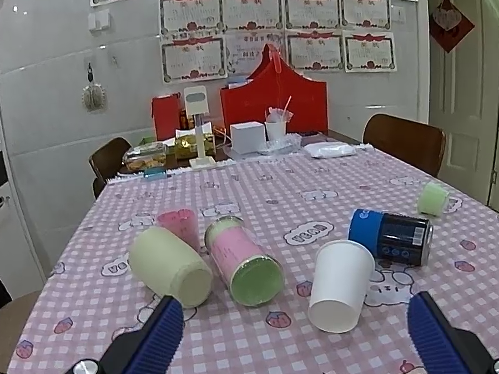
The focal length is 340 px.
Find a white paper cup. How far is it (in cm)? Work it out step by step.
Pixel: (344, 263)
Endpoints: (313, 282), (366, 291)
Apparent size = sqrt((366 - 313)^2 + (291 - 282)^2) = 54 px
Real size: about 5.8 cm
Distance from the camera = focal length * real size / apparent size = 340 * 5.8 / 54 = 36.5 cm
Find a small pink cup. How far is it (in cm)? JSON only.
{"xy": [181, 223], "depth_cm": 47.4}
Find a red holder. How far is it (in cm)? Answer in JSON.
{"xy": [273, 83], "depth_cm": 123.6}
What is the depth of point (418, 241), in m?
0.43
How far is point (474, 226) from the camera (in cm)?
55.3
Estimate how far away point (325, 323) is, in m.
0.34
